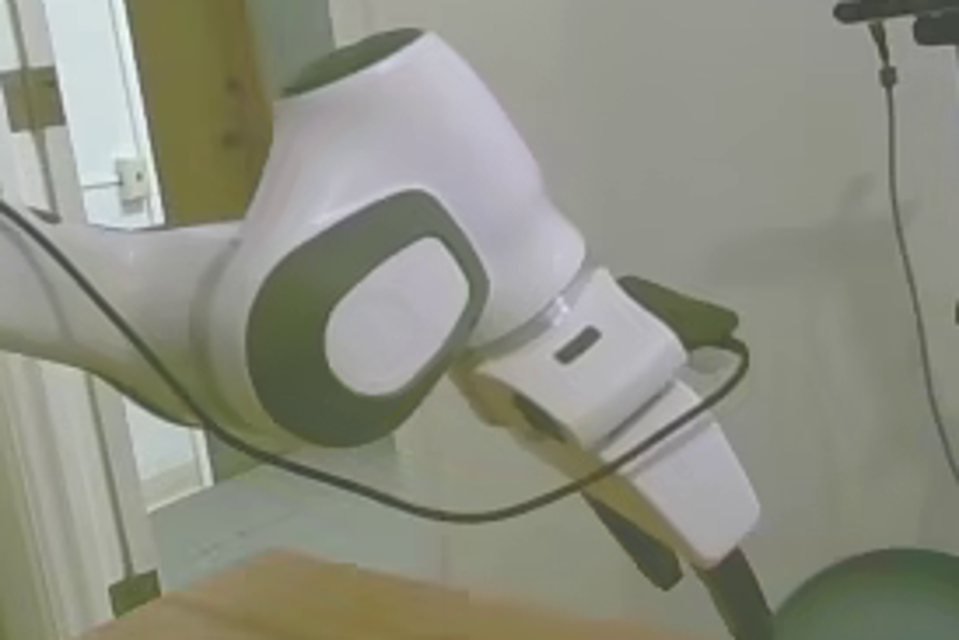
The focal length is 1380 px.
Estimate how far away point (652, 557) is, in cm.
75.8
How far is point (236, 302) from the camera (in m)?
0.533
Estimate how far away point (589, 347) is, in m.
0.588
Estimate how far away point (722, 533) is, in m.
0.594
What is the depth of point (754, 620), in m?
0.680
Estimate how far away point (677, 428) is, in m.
0.580
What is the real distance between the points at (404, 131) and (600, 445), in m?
0.154
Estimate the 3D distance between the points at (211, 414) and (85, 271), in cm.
8.3
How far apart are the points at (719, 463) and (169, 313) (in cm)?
24.2
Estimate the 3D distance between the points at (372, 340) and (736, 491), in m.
0.175
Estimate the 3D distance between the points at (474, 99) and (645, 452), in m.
0.164
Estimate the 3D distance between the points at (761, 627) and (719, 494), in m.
0.126
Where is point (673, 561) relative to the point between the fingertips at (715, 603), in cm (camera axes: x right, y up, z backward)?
-1.7, 1.8, -3.2
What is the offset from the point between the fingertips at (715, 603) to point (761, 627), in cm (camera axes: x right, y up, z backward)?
1.4, -0.5, 4.7
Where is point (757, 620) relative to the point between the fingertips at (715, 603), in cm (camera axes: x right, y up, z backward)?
1.2, -0.1, 5.0
